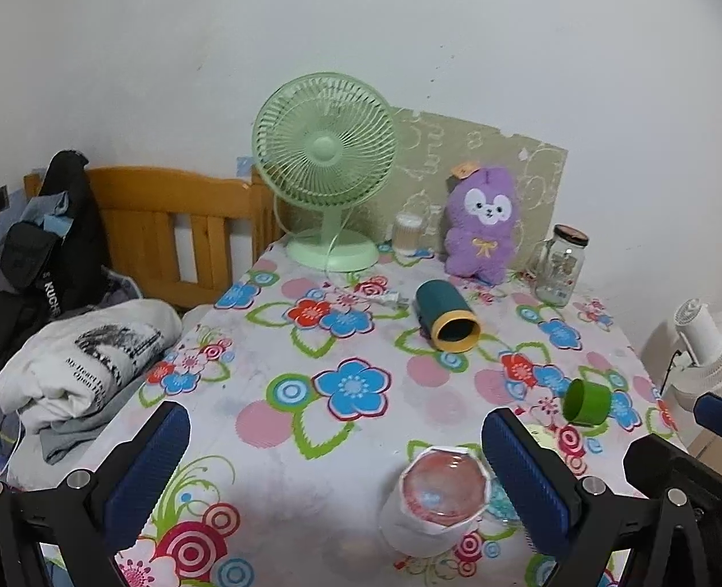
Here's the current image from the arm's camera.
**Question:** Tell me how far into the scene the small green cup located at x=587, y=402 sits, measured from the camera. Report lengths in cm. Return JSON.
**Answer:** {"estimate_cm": 32}

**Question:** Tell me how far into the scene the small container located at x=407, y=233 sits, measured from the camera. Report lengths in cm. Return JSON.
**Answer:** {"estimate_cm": 68}

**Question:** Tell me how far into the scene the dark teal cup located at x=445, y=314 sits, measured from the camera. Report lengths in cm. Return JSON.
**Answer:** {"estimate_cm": 43}

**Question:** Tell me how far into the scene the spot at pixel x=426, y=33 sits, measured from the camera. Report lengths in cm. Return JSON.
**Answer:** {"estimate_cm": 53}

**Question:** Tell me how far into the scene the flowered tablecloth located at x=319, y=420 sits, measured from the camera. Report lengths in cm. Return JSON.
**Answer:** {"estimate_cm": 33}

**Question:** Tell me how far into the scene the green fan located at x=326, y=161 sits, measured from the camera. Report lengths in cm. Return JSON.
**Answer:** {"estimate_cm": 48}

